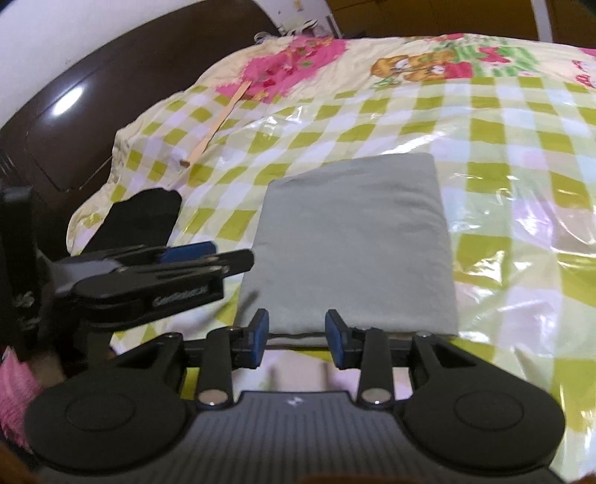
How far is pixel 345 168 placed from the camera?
31.2cm

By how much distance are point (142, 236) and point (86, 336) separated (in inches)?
16.47

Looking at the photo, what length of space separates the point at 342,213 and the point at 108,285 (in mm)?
223

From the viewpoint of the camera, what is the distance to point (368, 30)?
168.1 cm

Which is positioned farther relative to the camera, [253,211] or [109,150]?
[109,150]

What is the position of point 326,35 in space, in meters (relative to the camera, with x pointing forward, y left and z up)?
(1.400, -0.216, 1.408)

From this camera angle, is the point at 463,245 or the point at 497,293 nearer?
the point at 497,293

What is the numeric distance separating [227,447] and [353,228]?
0.240 metres

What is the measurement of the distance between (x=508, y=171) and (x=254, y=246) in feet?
1.028

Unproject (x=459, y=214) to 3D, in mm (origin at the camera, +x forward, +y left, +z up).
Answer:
(250, -172, 39)

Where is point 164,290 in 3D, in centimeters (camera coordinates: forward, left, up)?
(12.9, 6.5, -2.0)

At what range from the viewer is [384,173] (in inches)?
11.21

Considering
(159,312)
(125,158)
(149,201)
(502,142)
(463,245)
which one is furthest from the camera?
(125,158)

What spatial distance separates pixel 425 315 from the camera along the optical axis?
180 mm

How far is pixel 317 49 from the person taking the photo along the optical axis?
100.6cm

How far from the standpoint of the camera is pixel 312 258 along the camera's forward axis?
0.854ft

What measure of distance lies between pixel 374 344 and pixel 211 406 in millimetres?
55

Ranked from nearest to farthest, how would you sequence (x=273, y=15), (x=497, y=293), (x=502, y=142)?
(x=497, y=293) → (x=502, y=142) → (x=273, y=15)

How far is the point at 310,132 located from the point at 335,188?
27.2cm

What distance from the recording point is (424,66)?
561 mm

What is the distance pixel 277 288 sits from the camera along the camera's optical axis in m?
0.252

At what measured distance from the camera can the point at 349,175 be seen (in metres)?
0.304
